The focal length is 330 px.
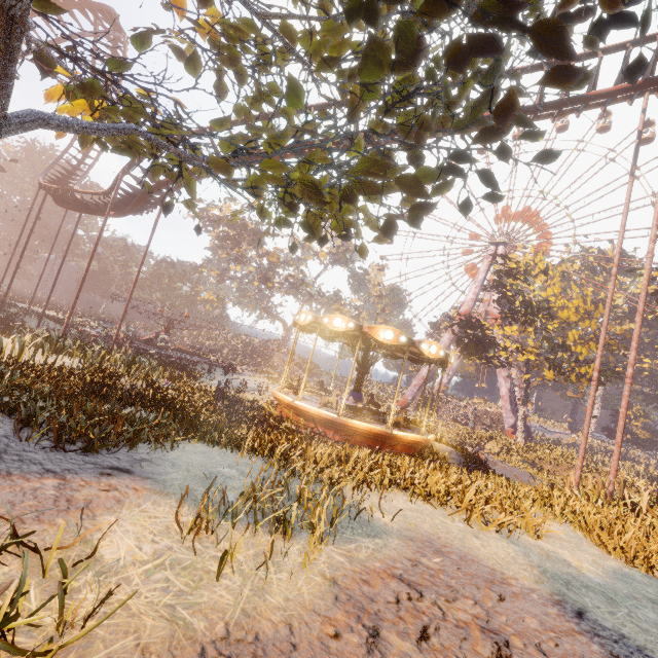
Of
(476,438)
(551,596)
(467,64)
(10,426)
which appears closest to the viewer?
(467,64)

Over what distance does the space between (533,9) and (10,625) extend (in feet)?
16.0

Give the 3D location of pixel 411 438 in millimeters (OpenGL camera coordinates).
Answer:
(3209, -4246, -12758)

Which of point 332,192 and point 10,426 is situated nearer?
point 332,192

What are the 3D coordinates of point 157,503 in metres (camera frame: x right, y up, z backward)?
(-1.73, -1.76, -3.33)

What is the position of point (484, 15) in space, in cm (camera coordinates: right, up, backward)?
(73, 147, -155)

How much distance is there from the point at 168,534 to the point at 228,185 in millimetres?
3010

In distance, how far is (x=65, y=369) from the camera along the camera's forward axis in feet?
33.0

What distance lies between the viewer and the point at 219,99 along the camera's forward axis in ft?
11.7

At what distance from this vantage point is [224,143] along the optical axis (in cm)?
262

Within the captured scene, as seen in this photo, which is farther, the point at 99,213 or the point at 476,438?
the point at 476,438

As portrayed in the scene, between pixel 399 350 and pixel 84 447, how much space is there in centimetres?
1469

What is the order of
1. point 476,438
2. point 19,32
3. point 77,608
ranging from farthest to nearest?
point 476,438 → point 77,608 → point 19,32

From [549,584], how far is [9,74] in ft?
20.3

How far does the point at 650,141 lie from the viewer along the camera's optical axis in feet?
136

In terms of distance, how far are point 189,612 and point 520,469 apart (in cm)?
2856

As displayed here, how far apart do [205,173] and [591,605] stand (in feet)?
21.3

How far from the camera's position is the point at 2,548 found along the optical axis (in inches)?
79.4

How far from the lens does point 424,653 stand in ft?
7.74

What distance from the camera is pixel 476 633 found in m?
2.71

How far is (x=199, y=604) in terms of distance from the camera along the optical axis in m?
2.25

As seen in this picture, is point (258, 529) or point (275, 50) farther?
point (258, 529)

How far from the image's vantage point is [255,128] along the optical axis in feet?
4.75
